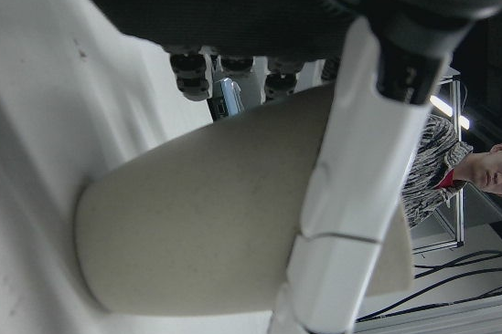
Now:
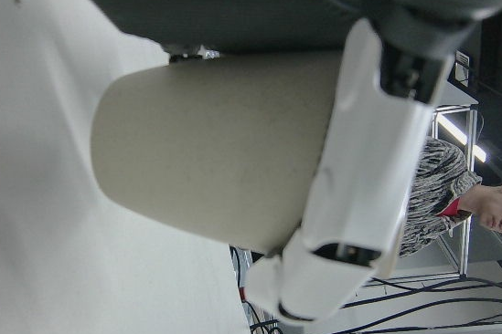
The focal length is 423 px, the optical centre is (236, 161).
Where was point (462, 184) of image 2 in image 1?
[455, 155]
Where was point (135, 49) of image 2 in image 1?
[162, 74]
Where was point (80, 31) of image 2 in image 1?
[125, 69]
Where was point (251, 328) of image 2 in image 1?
hidden
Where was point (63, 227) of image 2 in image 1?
hidden
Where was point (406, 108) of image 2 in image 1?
moved
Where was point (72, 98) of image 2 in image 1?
[131, 138]
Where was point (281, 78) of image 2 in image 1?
hidden
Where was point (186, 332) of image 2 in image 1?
out of view
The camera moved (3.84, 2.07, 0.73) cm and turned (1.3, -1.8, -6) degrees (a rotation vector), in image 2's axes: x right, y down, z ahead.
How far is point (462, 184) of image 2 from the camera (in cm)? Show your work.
Same point in image 1: (455, 155)
Lens distortion: small
Without the rotation = (455, 155) rotated by (-1.3, 1.8, 6) degrees = (471, 189)
Parallax in x = 471 − 462 = 9 px, too small to triangulate
Depth by eye ≈ 152.6 cm
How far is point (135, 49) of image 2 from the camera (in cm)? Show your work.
Same point in image 1: (162, 74)
Lens distortion: small
Without the rotation = (162, 74) rotated by (-1.3, 1.8, 6) degrees = (185, 78)
Parallax in x = 185 − 135 = 50 px
Pixels from centre = 185 − 236 = -51 px
Depth = (focal length × move right − pixels from centre × move ahead) ÷ parallax = (423 × 3.84 − (-51) × 0.73) ÷ 50 = (1624.32 − (-37.23)) ÷ 50 = 1661.55 ÷ 50 = 33.2 cm
